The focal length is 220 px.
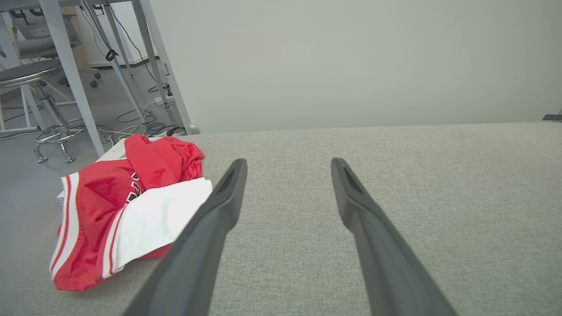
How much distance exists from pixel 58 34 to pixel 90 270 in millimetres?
973

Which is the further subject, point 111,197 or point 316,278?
point 111,197

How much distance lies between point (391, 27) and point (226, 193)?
613 millimetres

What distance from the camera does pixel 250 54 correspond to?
595 millimetres

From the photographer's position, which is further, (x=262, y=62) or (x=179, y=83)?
(x=179, y=83)

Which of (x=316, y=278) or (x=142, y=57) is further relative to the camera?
(x=142, y=57)

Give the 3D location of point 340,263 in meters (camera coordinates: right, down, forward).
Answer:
(0.063, 0.118, 0.220)

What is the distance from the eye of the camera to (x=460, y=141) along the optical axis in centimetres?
38.3

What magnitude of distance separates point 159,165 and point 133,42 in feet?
9.973

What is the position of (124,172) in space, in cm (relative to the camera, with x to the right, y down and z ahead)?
(-20.8, 3.0, 28.1)

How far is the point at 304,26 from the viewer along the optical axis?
0.538 meters

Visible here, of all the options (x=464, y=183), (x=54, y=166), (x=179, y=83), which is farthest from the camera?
(x=54, y=166)

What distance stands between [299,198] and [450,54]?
571mm

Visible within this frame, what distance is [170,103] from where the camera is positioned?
5.226 ft

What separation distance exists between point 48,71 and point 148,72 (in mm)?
1667

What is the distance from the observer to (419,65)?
559 mm

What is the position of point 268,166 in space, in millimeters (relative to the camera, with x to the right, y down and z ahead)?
(-19, 27, 354)

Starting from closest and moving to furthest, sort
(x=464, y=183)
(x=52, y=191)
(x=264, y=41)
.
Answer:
(x=464, y=183) < (x=264, y=41) < (x=52, y=191)

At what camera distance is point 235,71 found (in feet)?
2.064

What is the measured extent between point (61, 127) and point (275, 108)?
49.69 inches

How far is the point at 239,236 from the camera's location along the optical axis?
25.5cm

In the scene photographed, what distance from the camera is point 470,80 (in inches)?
22.32

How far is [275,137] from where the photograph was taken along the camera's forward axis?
1.450 ft
